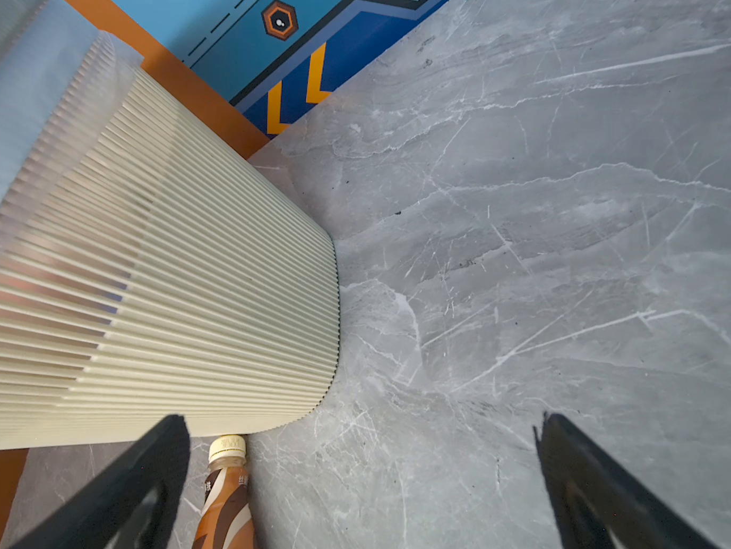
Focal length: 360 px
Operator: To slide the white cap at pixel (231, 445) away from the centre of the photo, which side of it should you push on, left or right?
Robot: right
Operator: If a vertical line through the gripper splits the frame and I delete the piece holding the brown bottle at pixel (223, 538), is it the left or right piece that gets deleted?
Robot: left
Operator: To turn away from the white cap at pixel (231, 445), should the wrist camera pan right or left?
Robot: right
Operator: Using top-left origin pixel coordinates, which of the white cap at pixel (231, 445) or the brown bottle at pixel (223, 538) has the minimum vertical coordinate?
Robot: the white cap
